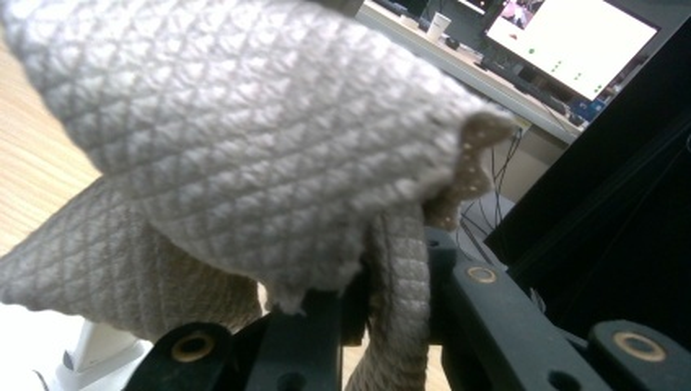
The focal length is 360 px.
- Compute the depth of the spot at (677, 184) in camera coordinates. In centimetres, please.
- 100.4 cm
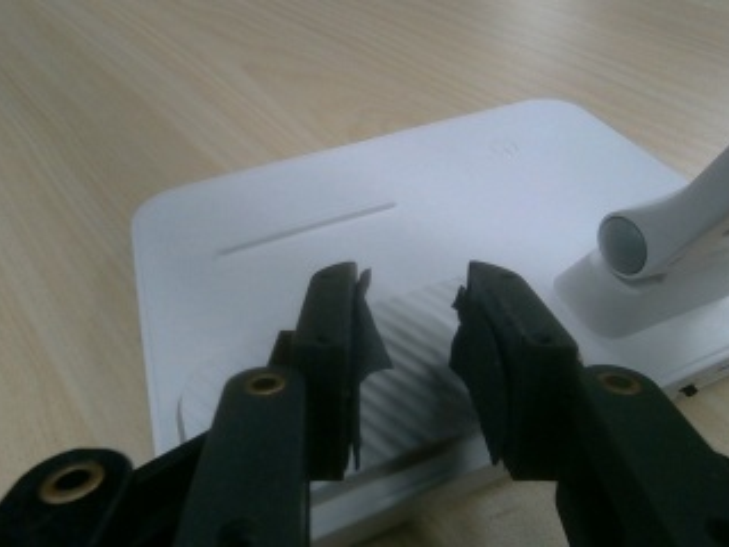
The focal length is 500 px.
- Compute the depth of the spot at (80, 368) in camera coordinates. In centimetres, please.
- 13.7 cm
